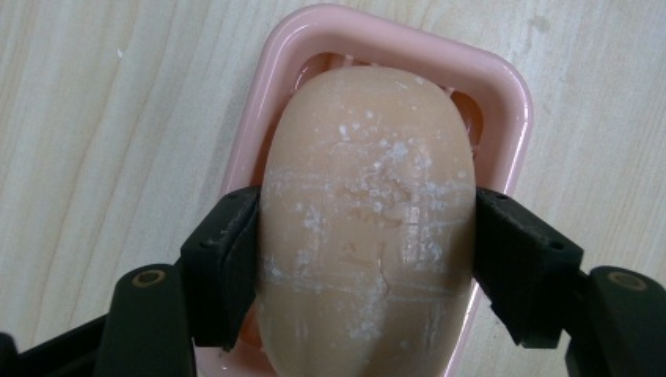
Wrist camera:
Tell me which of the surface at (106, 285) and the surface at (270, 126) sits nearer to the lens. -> That would be the surface at (270, 126).
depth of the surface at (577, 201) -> Roughly 13.6 cm.
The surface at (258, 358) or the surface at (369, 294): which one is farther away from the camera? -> That's the surface at (258, 358).
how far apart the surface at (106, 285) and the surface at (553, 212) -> Around 18.1 cm, point to point.
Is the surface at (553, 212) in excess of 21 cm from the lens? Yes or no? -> No.
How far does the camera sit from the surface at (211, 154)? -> 13.2 cm from the camera.
